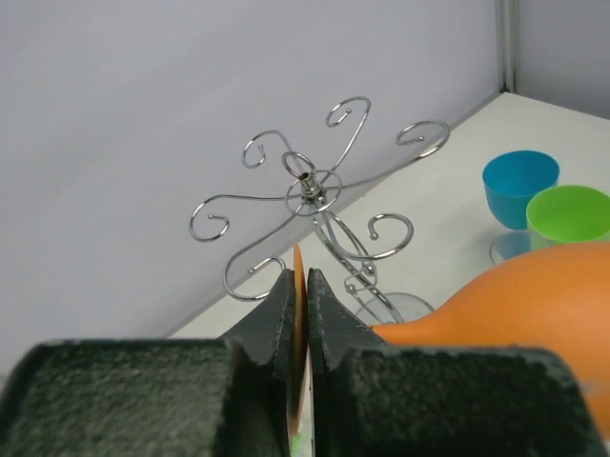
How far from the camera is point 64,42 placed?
1.554 ft

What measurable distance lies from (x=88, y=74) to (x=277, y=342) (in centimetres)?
56.7

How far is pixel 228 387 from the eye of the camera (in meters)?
0.03

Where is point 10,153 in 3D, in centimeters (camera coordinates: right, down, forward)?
(-40.5, -10.8, 50.8)

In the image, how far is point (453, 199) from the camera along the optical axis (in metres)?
0.69

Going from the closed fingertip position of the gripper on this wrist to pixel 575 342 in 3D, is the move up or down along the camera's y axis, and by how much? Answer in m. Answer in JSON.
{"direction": "down", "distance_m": 0.020}

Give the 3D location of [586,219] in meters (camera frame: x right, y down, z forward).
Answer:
(0.322, -0.015, 0.423)

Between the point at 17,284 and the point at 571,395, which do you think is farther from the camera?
the point at 17,284

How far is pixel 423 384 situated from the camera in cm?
3.2

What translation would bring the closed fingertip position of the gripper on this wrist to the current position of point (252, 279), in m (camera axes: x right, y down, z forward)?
(-0.110, 0.079, 0.622)

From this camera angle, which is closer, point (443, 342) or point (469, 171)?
point (443, 342)

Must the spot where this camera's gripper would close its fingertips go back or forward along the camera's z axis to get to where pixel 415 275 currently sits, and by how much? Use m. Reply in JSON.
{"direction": "forward", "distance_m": 0.471}

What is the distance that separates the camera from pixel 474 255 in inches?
23.59

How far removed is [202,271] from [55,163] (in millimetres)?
320

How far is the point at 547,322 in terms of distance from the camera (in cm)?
13.2

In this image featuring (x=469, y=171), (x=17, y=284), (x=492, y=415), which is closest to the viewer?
(x=492, y=415)

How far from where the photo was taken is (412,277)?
2.035 ft

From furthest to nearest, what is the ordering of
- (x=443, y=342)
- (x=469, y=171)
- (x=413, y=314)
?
(x=469, y=171) → (x=413, y=314) → (x=443, y=342)

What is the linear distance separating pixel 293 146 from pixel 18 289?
1.721ft

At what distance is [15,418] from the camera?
31mm

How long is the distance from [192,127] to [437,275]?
463 millimetres

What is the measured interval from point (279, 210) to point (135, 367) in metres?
0.73

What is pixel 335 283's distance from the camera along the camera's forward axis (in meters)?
0.68

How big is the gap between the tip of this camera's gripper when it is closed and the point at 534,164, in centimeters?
45.8

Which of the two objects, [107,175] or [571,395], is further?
[107,175]

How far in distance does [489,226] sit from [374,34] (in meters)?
0.39

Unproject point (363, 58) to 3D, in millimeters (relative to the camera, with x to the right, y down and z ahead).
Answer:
(105, -315, 672)
